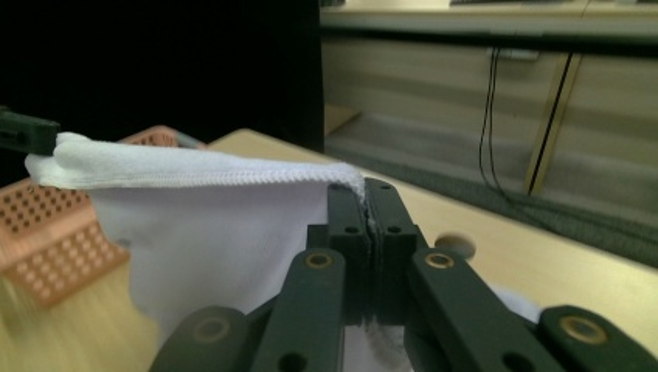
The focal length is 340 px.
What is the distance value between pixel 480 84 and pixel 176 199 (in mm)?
1411

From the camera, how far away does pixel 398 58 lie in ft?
4.84

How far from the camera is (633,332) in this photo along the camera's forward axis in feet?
1.02

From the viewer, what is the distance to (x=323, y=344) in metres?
0.05

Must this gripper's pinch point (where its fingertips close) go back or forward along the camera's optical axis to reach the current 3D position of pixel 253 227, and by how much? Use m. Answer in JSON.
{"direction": "forward", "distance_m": 0.054}

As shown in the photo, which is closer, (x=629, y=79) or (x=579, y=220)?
(x=629, y=79)

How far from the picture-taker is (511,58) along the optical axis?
122.0cm

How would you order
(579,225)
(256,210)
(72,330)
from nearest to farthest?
(256,210)
(72,330)
(579,225)

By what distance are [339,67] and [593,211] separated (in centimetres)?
126.6

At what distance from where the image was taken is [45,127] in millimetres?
240

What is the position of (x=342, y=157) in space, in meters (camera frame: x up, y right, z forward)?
(0.162, 0.080, 1.859)

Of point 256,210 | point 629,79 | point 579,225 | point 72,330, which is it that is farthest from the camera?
point 579,225

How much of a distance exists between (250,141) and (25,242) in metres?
0.41

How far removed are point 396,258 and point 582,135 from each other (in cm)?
147.5

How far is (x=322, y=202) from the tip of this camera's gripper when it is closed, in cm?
2.6

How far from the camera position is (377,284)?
84 mm

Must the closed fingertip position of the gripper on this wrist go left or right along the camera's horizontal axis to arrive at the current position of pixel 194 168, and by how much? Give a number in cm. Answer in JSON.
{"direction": "left", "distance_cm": 7.5}

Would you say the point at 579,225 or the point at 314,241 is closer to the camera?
the point at 314,241

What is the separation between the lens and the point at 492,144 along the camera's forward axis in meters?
1.52

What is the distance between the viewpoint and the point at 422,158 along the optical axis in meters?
1.75

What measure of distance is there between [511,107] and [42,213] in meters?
1.45

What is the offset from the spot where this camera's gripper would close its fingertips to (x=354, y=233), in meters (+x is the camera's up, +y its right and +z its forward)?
(-0.003, -0.003, -0.031)

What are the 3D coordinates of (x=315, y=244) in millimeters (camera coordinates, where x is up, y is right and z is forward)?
(-14, -3, 85)

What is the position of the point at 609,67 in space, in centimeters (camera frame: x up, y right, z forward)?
(38.4, 90.4, 107.3)

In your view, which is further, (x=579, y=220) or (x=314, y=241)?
(x=579, y=220)

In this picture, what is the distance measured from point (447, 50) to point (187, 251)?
1.41 m

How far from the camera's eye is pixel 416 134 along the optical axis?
1969mm
